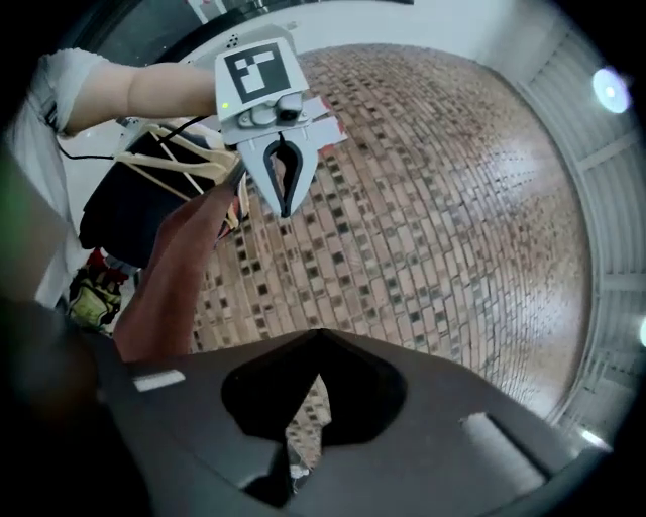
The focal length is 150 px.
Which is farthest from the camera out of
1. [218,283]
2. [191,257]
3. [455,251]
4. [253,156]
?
[218,283]

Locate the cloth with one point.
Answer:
(167, 284)

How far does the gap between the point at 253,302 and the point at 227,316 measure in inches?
7.30

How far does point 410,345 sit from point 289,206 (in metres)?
0.74

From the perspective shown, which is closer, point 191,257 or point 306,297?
point 191,257

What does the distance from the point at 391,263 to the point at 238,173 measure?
1.984ft

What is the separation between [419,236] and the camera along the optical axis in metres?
0.60

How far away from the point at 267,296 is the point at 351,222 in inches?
19.56

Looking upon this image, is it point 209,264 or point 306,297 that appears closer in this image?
point 306,297

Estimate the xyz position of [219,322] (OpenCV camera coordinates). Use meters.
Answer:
(-0.539, 0.353, 0.681)

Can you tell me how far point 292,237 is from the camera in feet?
2.19

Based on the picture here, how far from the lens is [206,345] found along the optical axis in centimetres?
68.0

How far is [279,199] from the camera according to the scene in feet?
0.59

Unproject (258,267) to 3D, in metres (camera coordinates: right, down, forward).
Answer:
(-0.291, 0.052, 0.678)

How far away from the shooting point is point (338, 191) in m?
0.66

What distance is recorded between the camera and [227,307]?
68.2cm

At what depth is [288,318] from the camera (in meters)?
0.64

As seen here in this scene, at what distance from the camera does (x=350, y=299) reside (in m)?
0.62
